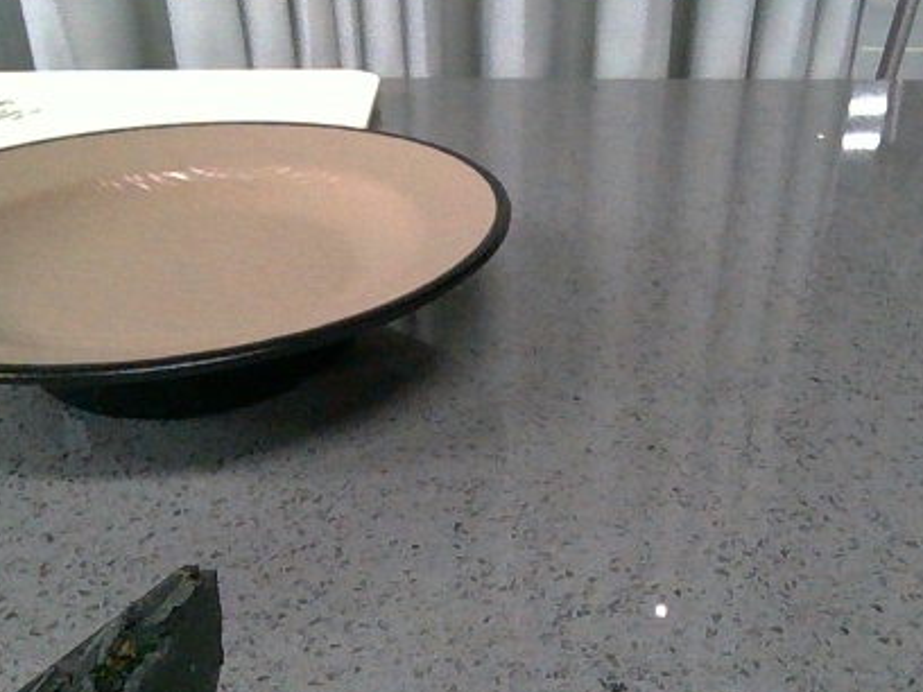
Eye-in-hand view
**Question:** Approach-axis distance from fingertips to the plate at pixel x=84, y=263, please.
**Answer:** 23.9cm

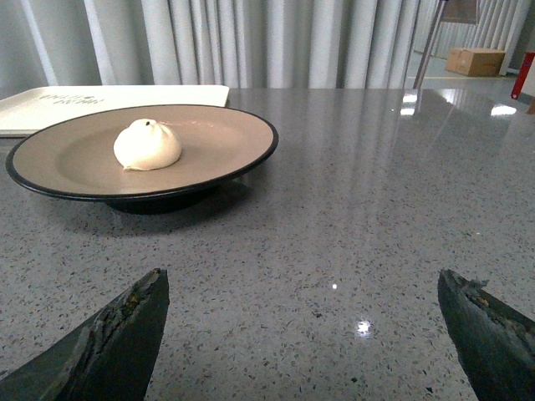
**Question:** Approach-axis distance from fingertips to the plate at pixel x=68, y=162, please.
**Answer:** 20.0cm

